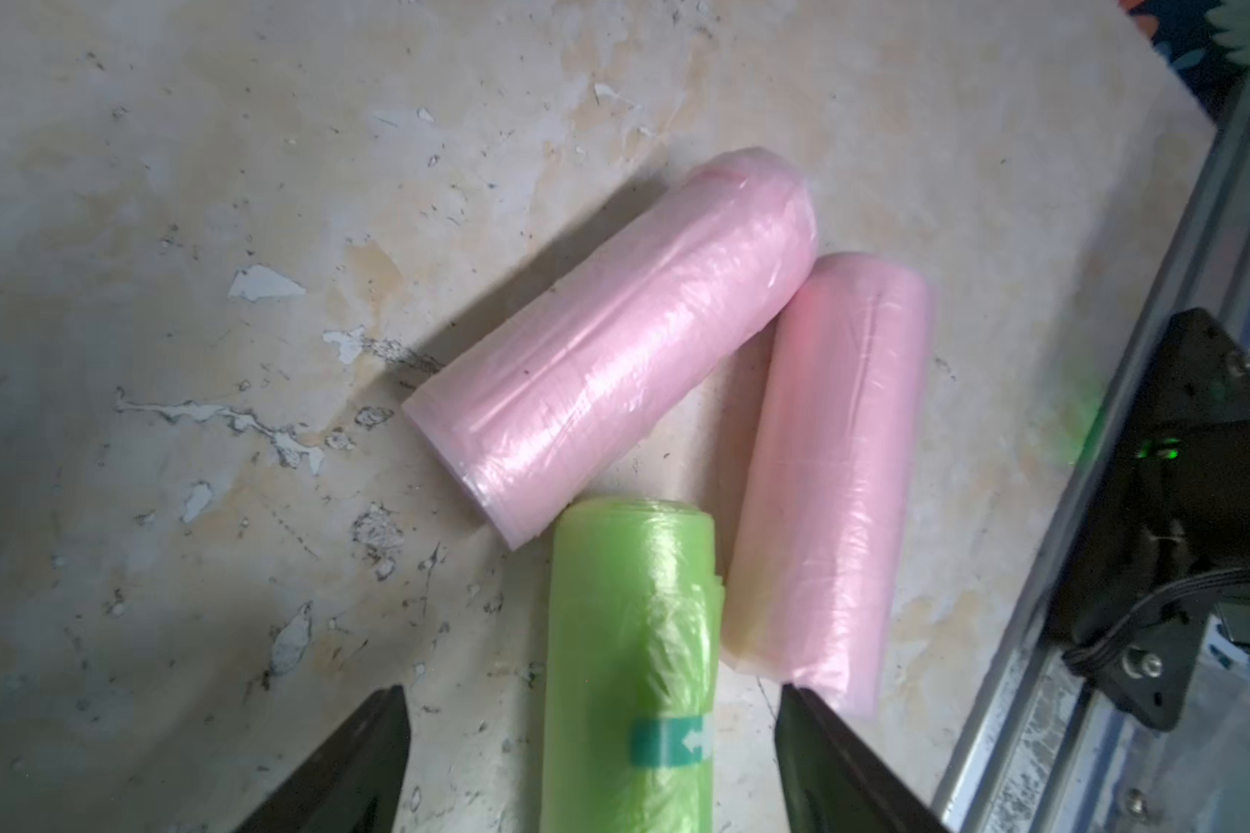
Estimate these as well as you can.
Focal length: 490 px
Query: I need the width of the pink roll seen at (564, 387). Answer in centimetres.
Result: 4.7 centimetres
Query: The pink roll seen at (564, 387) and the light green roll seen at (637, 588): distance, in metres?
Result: 0.053 metres
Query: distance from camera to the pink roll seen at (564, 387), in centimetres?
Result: 12.8 centimetres
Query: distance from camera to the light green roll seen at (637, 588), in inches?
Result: 5.0 inches
